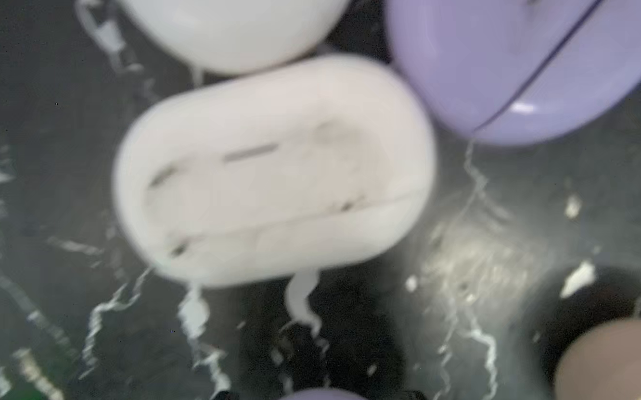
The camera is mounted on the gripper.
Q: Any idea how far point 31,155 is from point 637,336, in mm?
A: They're about 162 mm apart.
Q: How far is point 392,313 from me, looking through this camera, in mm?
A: Estimated at 92 mm.
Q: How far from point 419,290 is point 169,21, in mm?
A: About 82 mm, straight-line.
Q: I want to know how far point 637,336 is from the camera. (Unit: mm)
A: I'd estimate 78 mm.
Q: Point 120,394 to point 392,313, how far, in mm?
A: About 96 mm apart.
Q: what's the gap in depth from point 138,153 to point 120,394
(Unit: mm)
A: By about 44 mm.
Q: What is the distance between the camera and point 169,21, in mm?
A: It's roughly 59 mm from the lens.
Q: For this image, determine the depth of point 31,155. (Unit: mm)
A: Close to 88 mm.
